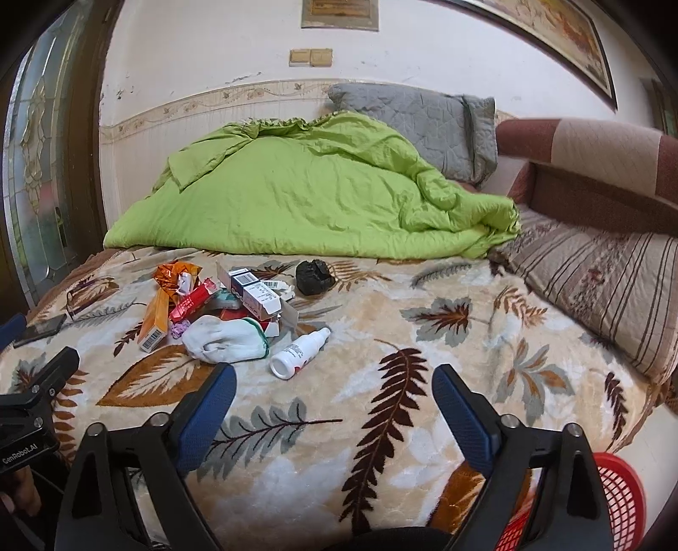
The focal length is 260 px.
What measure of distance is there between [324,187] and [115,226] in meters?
0.69

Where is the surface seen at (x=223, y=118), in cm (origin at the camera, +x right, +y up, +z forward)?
(-44.9, 70.5, 80.7)

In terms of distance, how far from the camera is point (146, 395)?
0.712 ft

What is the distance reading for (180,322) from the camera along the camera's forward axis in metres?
0.32

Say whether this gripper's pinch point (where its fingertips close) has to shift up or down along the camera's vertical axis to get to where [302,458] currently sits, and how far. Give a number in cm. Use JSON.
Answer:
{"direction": "down", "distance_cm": 10.2}

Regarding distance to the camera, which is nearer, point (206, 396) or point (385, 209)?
point (206, 396)

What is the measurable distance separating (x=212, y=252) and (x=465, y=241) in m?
0.66

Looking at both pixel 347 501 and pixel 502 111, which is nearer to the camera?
pixel 347 501

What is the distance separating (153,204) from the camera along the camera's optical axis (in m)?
0.61

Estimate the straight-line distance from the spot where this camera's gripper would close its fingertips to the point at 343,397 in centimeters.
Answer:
13.7

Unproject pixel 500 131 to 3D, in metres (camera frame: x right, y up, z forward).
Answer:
(0.699, 0.680, 0.770)

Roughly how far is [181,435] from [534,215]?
38.01 inches

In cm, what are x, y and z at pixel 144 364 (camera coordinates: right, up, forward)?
(-24.2, -9.1, 25.8)

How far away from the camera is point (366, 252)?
0.59 m

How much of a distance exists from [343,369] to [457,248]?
19.33 inches

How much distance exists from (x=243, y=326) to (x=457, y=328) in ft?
0.99

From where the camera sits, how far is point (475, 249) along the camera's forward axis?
0.62 meters

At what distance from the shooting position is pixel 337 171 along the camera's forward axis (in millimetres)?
704

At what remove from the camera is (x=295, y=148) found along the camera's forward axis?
2.517 feet

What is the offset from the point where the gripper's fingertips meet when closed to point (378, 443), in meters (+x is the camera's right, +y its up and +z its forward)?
(0.038, -0.095, 0.070)

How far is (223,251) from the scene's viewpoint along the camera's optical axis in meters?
0.61

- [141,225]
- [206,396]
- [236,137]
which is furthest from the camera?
[236,137]

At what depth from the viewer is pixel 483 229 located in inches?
24.03

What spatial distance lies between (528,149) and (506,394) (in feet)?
2.97

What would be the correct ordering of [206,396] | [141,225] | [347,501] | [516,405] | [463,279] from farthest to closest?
[141,225]
[463,279]
[516,405]
[347,501]
[206,396]

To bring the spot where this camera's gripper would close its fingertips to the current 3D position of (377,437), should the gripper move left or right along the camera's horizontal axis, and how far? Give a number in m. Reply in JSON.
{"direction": "right", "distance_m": 0.038}

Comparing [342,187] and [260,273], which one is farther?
[342,187]
